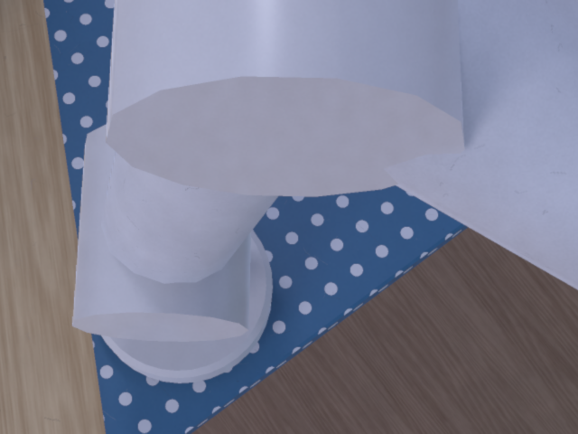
How much distance separates the camera from the surface at (485, 115)? No need to be exact. about 26 cm
What distance separates the surface at (489, 335) from the camera? No need to be exact. about 153 cm
I'm trying to figure out if the surface at (231, 419) or the surface at (247, 352) is closer to the camera. Which? the surface at (247, 352)
